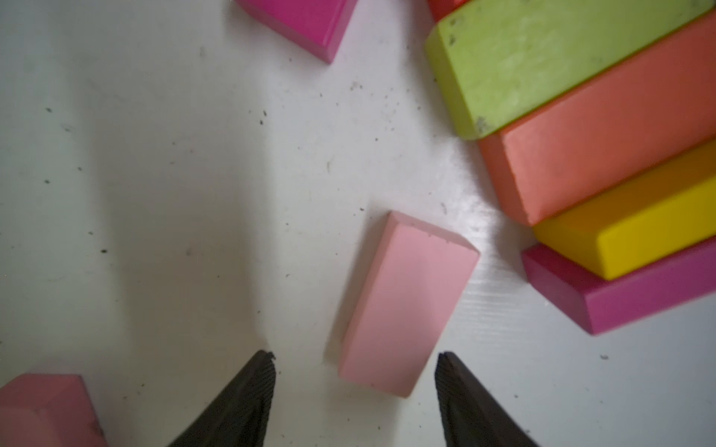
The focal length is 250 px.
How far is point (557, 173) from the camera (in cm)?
7.1
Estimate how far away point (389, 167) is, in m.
0.09
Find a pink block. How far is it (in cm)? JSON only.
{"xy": [426, 258], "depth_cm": 8.1}
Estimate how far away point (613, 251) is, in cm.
6.5
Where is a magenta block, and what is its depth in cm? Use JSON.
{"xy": [602, 304], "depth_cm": 6.9}
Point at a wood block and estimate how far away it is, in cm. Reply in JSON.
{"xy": [511, 51], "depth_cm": 6.3}
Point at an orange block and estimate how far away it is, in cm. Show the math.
Location: (637, 114)
Opposite edges: (592, 79), (642, 170)
Apparent size = sqrt((642 - 592)^2 + (170 - 79)^2) = 104 px
Real size: about 2.8 cm
Depth = focal length * real size / apparent size = 250 * 2.8 / 104 = 6.7 cm
